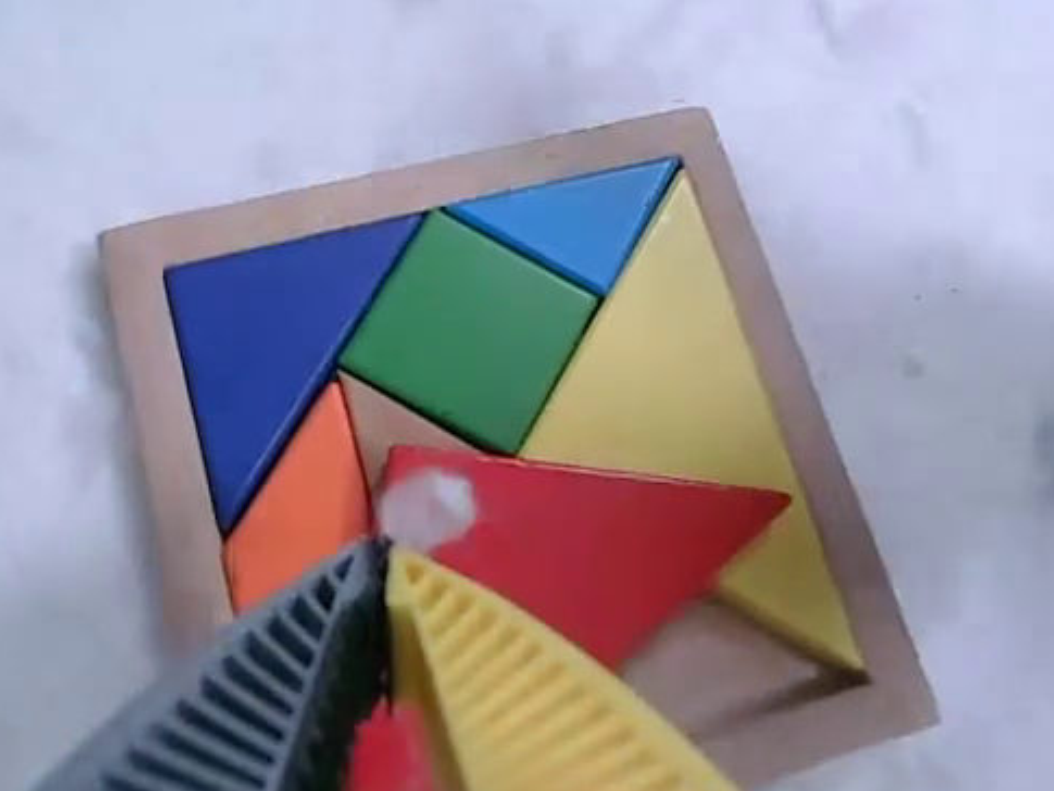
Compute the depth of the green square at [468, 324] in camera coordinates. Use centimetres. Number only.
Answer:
18.0
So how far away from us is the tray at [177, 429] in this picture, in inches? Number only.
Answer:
6.8
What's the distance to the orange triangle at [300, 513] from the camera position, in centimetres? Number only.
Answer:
16.9
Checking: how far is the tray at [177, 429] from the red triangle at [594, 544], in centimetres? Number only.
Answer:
7.6
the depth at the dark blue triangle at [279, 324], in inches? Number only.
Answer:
7.0
